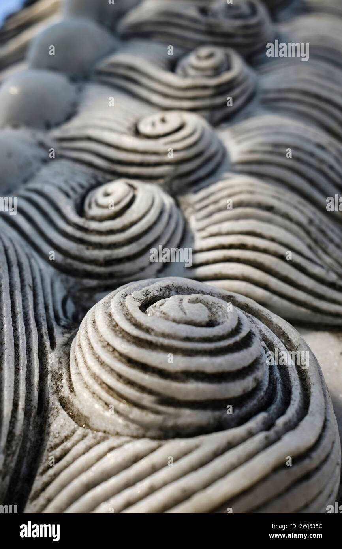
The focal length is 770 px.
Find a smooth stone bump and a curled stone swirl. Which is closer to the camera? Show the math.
Smooth stone bump: at (71, 47), depth ≈ 42.3 cm
Curled stone swirl: at (149, 149), depth ≈ 35.2 cm
Compare the depths: 35.2 < 42.3
Closer to the camera: curled stone swirl
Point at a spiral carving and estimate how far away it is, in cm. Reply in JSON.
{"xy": [151, 369], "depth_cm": 25.4}
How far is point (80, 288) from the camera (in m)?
0.32
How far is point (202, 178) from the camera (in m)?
0.35
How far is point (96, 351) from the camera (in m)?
0.27
